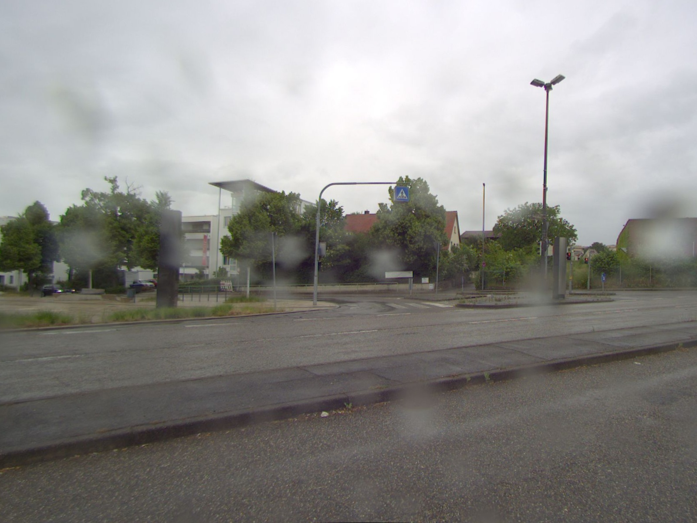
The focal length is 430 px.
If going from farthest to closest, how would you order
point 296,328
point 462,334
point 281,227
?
1. point 281,227
2. point 296,328
3. point 462,334

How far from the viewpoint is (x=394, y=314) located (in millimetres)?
13279

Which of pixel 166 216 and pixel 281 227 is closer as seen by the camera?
pixel 166 216

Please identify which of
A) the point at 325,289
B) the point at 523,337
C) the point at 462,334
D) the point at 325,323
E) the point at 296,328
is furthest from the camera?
the point at 325,289

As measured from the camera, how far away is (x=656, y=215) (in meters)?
68.2

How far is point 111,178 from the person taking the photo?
59148 mm

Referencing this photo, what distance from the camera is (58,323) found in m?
10.8

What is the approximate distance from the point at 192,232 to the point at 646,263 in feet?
230

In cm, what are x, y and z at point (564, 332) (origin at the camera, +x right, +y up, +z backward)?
(434, -136, -837)

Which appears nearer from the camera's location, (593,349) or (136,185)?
(593,349)

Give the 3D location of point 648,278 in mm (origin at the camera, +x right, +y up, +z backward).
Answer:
(26879, -1474, -36995)

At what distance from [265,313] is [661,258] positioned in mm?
38856

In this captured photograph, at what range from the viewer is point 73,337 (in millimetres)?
8967

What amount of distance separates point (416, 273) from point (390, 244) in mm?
4044

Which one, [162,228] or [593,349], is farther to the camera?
[162,228]

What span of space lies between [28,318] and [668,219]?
8276 centimetres

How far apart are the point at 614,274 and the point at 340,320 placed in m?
36.1

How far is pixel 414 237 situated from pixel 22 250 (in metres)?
37.1

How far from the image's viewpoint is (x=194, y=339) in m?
8.71

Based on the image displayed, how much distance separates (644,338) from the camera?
25.8ft

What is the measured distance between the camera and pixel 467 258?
54.6 meters

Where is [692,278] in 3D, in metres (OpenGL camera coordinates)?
(30.17, -1.45, -36.05)

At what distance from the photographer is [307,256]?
48.5 m
